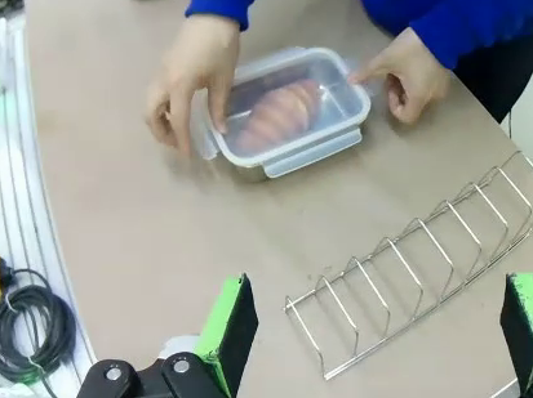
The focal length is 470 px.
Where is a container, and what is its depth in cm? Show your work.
Pixel: (297, 111)
Endpoints: (212, 141), (352, 85)
Span in the image = sqrt((352 - 212)^2 + (141 - 85)^2) = 151 px
Actual span: about 18.7 cm
Distance from the camera = focal length * actual span / span in the image = 470 * 18.7 / 151 = 58.2 cm
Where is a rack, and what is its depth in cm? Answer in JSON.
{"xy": [356, 309], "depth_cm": 47.6}
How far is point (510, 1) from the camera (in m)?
0.49
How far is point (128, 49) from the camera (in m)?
0.73
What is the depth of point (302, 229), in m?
0.53
